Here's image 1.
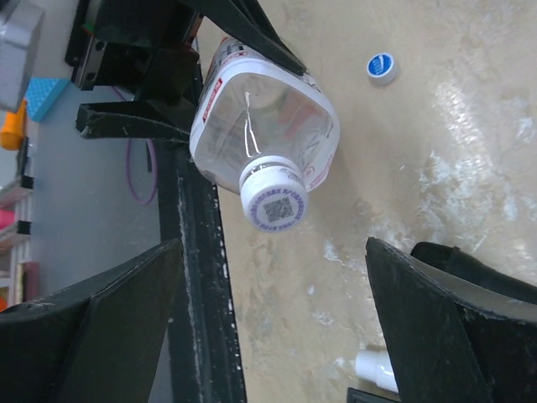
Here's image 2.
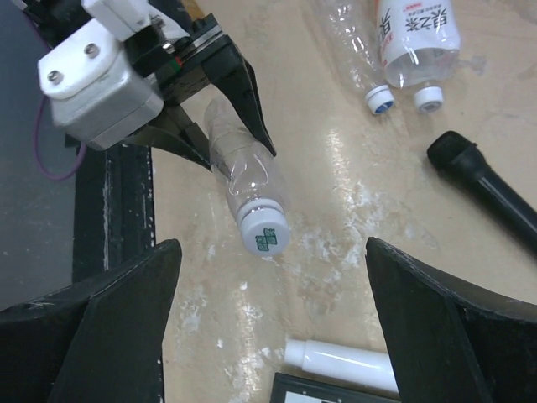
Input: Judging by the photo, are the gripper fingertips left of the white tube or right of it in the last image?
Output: left
